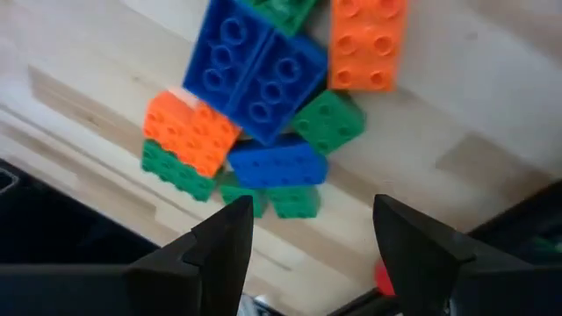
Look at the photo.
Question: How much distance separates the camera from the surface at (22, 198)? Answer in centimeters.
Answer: Maybe 34.1 centimeters.

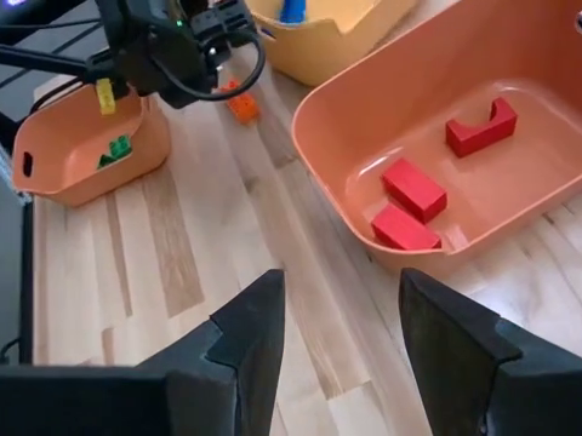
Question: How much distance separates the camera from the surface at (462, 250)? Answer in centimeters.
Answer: Maybe 29.0 centimeters.

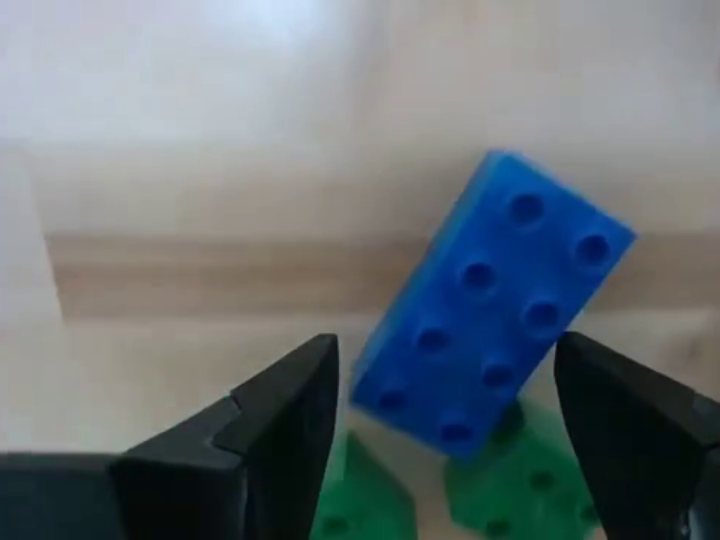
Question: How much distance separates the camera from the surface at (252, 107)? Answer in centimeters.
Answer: Maybe 11.2 centimeters.

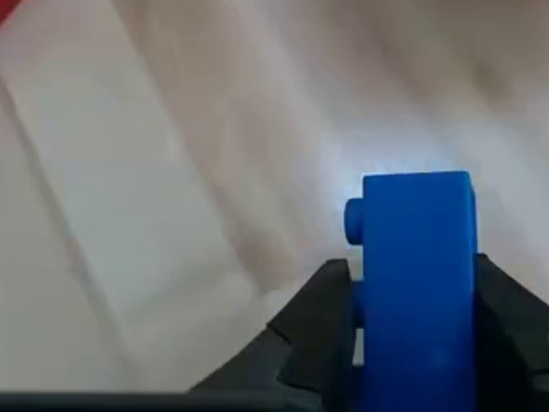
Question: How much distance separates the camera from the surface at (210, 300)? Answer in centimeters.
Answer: Maybe 16.7 centimeters.

